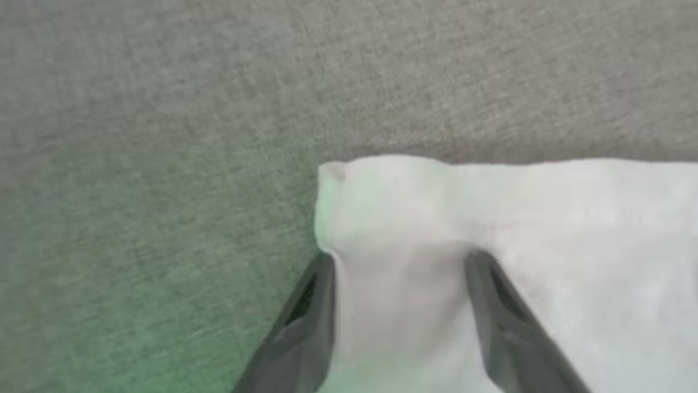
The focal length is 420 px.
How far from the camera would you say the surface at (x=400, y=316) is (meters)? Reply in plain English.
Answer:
The surface at (x=400, y=316) has a depth from the camera of 0.105 meters.
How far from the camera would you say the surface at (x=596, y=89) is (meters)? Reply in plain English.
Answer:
The surface at (x=596, y=89) has a depth from the camera of 0.115 meters.
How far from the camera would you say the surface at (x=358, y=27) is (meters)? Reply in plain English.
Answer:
The surface at (x=358, y=27) has a depth from the camera of 0.112 meters.
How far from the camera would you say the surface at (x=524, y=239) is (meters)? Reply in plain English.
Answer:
The surface at (x=524, y=239) has a depth from the camera of 0.108 meters.
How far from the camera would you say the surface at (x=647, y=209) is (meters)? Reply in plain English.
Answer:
The surface at (x=647, y=209) has a depth from the camera of 0.109 meters.
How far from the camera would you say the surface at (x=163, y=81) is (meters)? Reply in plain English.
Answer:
The surface at (x=163, y=81) has a depth from the camera of 0.107 meters.
